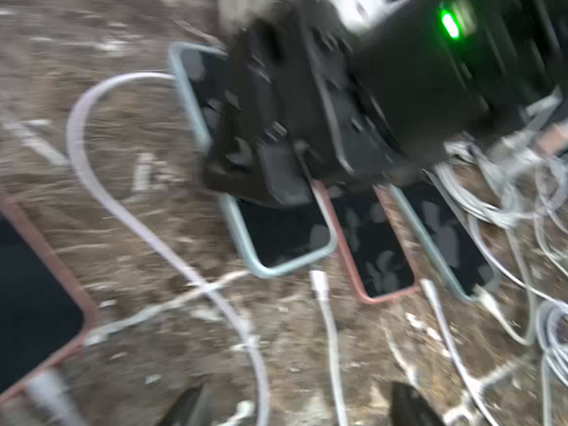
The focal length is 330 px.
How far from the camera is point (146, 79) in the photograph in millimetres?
323

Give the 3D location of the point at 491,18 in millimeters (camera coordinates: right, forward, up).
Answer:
(59, 89, 51)

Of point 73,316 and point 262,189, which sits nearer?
point 262,189

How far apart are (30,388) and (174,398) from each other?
0.241ft

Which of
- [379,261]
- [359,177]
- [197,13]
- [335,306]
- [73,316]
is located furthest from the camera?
[197,13]

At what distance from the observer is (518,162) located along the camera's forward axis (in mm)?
490

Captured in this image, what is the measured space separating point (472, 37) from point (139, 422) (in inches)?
9.15

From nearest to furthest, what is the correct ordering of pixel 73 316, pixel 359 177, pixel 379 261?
pixel 359 177
pixel 73 316
pixel 379 261

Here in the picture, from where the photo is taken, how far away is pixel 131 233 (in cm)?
24.3

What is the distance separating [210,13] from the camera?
16.50 inches

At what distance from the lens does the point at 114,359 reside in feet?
0.659

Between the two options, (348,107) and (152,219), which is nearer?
(348,107)

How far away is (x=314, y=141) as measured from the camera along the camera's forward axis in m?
0.117

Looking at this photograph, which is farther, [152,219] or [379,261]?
[379,261]

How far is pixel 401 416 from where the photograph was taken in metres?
0.080

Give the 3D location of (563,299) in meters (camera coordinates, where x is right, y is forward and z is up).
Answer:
(0.353, 0.391, -0.102)

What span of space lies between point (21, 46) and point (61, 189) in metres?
0.143

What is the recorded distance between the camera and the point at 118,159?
26.9cm

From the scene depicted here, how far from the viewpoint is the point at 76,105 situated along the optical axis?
0.280 meters

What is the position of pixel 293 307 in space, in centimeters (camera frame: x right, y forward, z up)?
(0.8, 25.8, -7.0)

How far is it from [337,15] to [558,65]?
0.258ft

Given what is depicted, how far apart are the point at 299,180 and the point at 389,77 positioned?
48mm

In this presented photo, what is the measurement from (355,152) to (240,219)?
9.5cm
